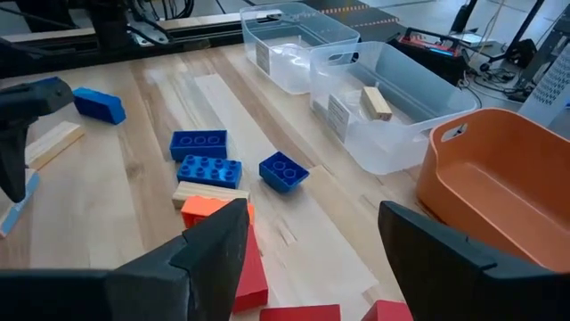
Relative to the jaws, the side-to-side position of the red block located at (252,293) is thirty-nine millimetres left.
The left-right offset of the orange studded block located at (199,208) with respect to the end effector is ninety-four millimetres left.
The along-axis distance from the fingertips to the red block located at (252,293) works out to seventy-four millimetres.
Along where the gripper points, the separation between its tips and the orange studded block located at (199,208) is one hundred thirty-nine millimetres.
